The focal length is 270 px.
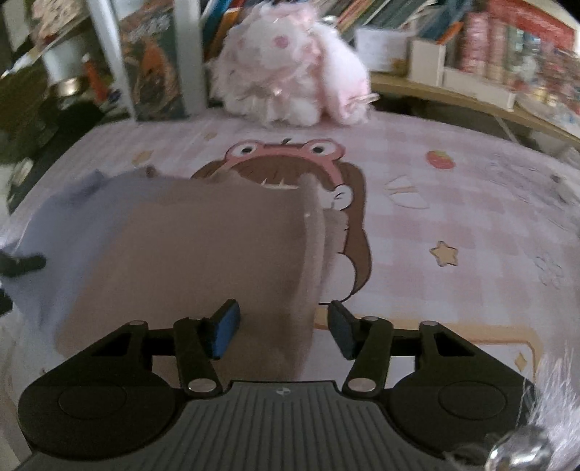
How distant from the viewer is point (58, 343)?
13.8 centimetres

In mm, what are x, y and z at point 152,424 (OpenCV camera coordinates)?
(-27, 38, 39)

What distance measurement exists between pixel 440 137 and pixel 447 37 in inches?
6.22

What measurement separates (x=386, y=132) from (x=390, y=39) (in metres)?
0.173

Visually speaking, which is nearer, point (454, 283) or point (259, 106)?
point (454, 283)

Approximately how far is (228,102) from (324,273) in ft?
0.984

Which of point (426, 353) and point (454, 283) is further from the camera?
point (454, 283)

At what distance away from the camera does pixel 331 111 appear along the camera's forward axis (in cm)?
30.3

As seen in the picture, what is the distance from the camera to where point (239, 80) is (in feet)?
1.059

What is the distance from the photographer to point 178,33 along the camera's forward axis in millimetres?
302

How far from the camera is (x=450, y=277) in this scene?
0.180m

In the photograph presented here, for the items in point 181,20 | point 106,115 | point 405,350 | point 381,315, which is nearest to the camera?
point 405,350

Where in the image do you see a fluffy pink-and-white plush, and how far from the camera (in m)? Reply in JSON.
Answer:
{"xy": [290, 72], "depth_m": 0.281}

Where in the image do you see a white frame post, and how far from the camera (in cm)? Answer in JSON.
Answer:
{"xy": [113, 53], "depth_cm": 35.5}

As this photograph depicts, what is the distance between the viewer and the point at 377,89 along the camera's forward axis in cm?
34.6

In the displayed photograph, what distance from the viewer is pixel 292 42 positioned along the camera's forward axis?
25.6 cm

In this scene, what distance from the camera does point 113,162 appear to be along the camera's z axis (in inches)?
14.20

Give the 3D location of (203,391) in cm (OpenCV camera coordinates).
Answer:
(-1.9, 3.5, 5.2)

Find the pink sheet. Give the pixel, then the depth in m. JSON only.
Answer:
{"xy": [454, 189], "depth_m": 0.239}

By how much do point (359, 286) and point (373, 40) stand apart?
0.371 meters
